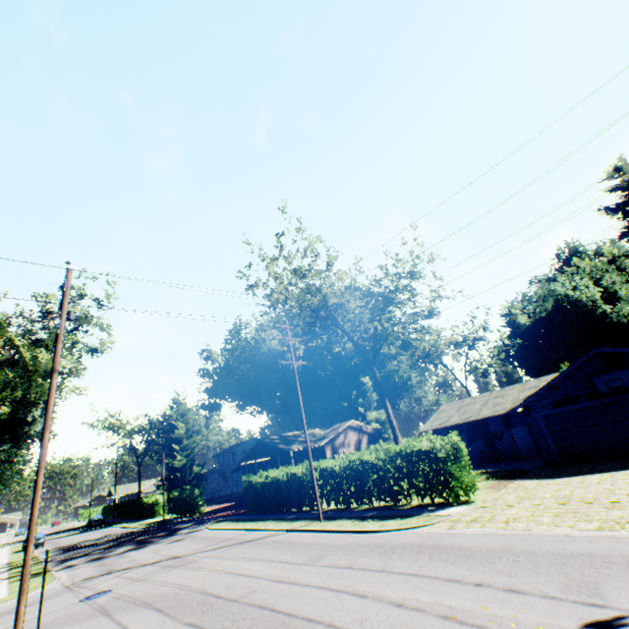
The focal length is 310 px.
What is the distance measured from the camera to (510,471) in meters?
20.1

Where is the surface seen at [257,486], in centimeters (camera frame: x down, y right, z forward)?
(1411, -465, 2588)

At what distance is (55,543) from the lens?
39.5 m

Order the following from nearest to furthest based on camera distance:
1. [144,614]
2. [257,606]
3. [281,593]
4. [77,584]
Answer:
[257,606]
[281,593]
[144,614]
[77,584]

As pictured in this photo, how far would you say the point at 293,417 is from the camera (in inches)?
2842

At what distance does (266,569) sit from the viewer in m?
11.1

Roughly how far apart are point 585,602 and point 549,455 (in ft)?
57.8

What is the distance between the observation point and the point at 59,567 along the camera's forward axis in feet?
68.9

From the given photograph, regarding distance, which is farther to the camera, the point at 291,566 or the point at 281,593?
the point at 291,566

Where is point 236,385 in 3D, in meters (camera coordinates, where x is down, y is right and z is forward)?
(15.59, -17.10, 68.81)

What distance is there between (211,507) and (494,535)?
4139 cm

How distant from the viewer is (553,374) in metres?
27.8

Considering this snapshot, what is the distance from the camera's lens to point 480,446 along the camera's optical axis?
89.3 ft

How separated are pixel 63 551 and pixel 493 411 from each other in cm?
4056

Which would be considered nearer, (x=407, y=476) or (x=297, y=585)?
(x=297, y=585)

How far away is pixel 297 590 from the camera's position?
345 inches

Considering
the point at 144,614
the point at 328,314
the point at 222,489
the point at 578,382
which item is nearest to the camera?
the point at 144,614

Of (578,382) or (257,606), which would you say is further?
(578,382)

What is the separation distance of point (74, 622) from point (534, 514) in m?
15.3

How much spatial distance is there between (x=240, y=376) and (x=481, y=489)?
2043 inches

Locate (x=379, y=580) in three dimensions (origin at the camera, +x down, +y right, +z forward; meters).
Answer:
(6.95, 1.71, 8.22)

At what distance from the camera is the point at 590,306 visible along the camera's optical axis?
4444 cm

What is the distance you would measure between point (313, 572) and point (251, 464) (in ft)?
140
